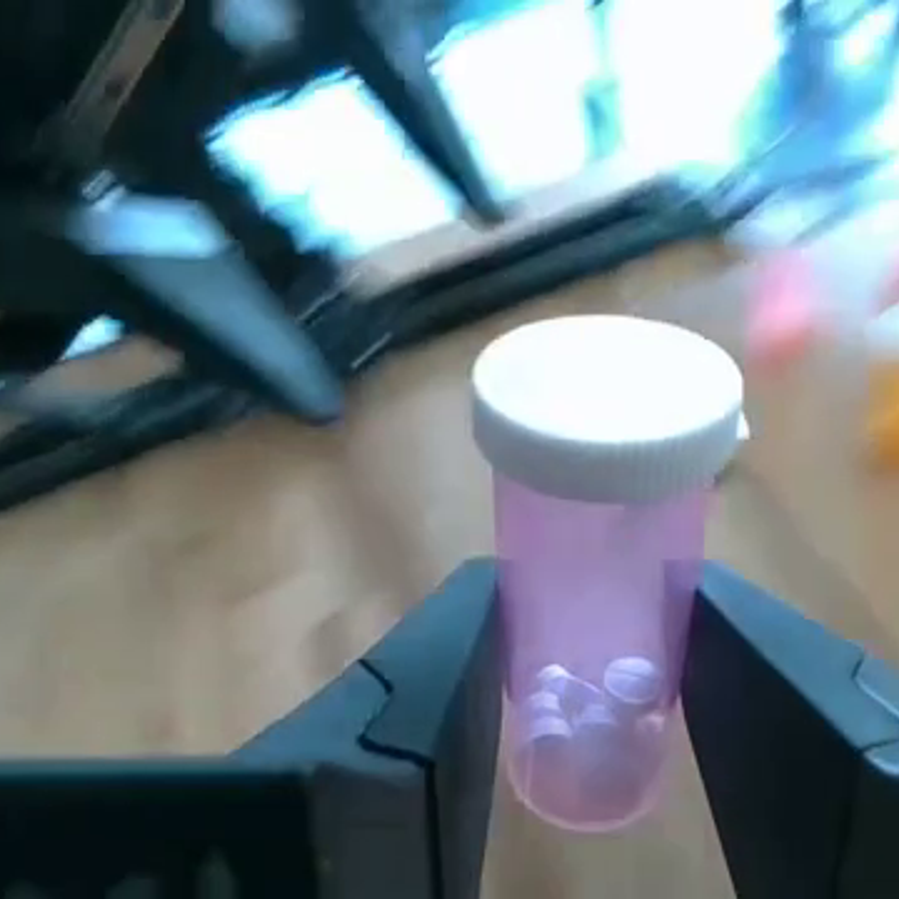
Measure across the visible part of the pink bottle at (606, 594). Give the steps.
Physical size: about 6.5 cm
Edges: (606, 315), (606, 830)
Size in pixels = 830 - 315 = 515 px
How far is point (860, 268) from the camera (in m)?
0.377
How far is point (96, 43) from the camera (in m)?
0.157
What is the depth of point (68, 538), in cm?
57.2
